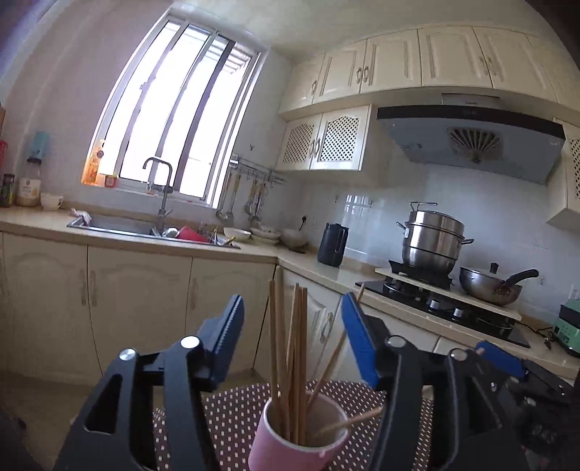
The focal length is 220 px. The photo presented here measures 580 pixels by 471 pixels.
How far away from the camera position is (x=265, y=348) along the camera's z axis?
109.9 centimetres

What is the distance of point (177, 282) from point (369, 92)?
128.1 centimetres

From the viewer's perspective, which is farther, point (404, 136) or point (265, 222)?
point (265, 222)

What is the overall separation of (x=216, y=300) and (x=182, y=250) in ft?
0.904

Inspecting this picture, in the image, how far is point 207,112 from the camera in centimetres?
126.2

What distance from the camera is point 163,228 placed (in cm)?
106.5

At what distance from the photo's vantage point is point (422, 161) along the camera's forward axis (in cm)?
109.1

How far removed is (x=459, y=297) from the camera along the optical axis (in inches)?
23.47

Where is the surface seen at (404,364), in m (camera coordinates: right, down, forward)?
(0.040, 0.044, 0.064)

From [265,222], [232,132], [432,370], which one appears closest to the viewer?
[432,370]

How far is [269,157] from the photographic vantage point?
5.097 ft

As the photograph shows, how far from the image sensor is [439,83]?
0.647m

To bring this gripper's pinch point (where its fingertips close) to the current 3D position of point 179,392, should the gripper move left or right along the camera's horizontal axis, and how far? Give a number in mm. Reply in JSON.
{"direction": "left", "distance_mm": 34}

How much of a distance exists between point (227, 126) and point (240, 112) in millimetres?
133

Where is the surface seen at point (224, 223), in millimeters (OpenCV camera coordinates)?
(-447, -128, 1423)

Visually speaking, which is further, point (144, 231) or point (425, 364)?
point (144, 231)

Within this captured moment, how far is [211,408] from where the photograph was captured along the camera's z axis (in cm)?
22.7

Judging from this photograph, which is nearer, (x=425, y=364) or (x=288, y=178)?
(x=425, y=364)

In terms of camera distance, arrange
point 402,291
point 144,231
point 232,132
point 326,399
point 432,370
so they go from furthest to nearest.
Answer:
point 232,132 > point 144,231 > point 402,291 > point 326,399 > point 432,370

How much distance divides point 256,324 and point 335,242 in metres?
0.590

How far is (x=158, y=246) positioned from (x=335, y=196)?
1225mm

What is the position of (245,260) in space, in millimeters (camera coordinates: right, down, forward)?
(-203, 78, 959)

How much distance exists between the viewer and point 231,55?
3.997ft

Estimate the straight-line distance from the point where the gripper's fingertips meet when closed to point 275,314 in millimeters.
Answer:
77

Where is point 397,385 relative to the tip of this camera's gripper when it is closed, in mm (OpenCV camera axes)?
(34, 11, -75)

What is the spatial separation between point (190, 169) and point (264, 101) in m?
0.735

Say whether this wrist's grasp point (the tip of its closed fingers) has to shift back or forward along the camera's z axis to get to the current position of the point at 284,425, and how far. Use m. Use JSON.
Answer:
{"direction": "forward", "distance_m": 0.022}
